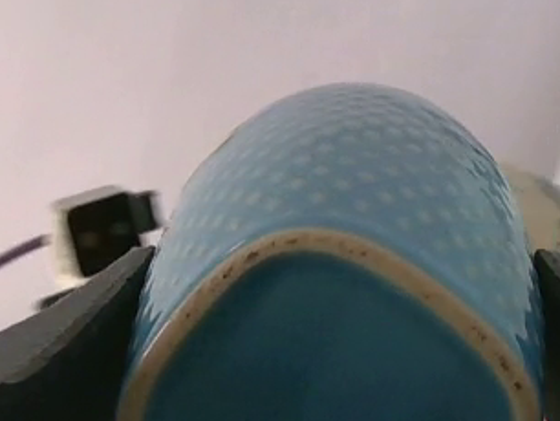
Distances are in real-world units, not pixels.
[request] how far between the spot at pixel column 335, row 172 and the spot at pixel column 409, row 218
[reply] 0.013 metres
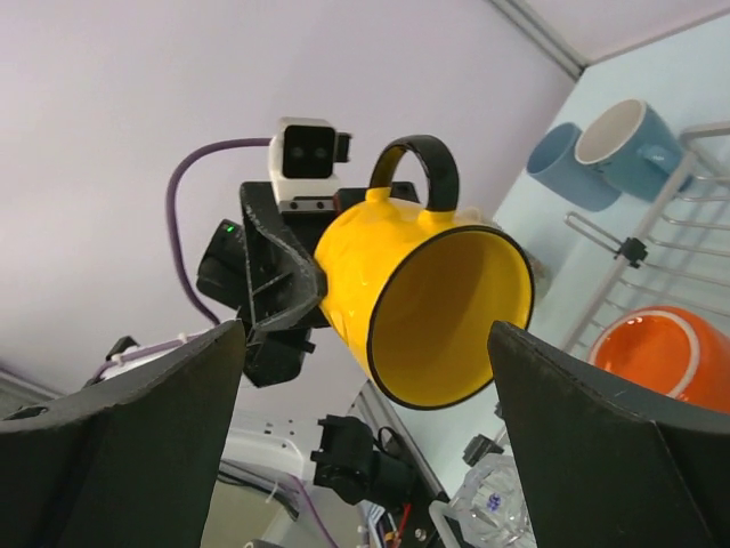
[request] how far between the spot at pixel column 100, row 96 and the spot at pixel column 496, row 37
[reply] 0.695 metres
